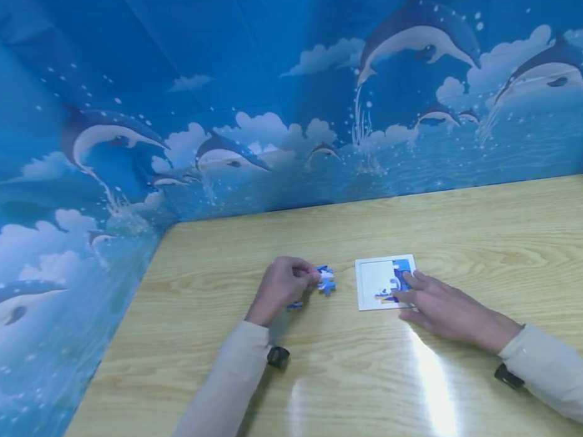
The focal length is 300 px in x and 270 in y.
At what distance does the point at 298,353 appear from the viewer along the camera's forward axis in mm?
476

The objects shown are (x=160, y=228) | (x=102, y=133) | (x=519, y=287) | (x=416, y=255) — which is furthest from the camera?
(x=160, y=228)

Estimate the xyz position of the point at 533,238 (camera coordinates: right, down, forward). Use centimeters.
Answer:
(43.6, 4.0, 48.0)

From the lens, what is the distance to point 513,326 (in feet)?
1.063

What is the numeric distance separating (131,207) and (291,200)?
0.328 metres

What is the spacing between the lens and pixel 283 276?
469 millimetres

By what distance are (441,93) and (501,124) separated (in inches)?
5.25

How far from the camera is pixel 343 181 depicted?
62.7 cm

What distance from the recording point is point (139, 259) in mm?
694

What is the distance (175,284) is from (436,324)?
0.519 metres

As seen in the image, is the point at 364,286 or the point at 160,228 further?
the point at 160,228

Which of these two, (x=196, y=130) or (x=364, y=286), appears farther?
(x=196, y=130)

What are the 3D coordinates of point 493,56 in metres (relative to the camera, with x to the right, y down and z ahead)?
(0.305, -0.273, 0.409)

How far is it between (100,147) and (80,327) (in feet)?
1.157

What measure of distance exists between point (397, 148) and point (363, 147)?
2.80 inches

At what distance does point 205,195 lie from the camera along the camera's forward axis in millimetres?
709

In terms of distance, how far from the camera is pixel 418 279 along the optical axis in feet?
1.563

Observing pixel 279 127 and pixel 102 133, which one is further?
pixel 102 133

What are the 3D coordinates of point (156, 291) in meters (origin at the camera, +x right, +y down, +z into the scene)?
(-0.276, 0.169, 0.659)

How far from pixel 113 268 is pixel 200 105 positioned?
0.380 m

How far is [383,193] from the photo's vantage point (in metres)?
0.636

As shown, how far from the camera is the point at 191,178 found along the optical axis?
0.689m

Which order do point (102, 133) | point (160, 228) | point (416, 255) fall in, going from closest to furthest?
point (416, 255) → point (102, 133) → point (160, 228)
